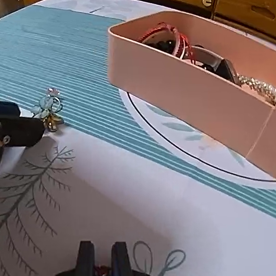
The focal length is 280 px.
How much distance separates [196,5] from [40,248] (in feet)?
3.218

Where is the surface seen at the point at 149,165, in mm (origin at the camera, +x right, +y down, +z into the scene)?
(7, 17, 172)

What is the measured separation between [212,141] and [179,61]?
2.44 inches

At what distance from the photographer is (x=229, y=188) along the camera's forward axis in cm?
16.7

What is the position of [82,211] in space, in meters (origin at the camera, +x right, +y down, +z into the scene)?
(-0.030, 0.039, 0.140)

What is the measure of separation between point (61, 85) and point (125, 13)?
22.8 cm

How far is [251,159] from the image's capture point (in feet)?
0.617

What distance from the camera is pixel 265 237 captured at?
14.4cm

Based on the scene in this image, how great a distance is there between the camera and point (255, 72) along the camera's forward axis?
273mm

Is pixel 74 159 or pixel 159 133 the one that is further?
pixel 159 133

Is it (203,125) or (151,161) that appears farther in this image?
(203,125)

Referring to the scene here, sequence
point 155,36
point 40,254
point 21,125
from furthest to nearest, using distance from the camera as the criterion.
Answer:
point 155,36 → point 21,125 → point 40,254

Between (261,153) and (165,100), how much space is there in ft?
0.267

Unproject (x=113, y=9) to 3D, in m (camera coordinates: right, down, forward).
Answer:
(-0.032, -0.207, 0.405)

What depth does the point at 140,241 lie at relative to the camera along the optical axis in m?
0.133

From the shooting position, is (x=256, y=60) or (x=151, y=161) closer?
(x=151, y=161)

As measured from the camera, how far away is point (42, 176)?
0.153 metres

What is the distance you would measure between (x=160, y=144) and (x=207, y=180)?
0.133ft

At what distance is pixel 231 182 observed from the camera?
0.172 meters

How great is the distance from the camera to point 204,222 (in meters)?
0.146

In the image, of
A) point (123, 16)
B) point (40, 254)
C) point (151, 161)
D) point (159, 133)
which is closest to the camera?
point (40, 254)

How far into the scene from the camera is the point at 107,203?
146mm

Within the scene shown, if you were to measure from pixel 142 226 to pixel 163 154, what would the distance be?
0.186ft
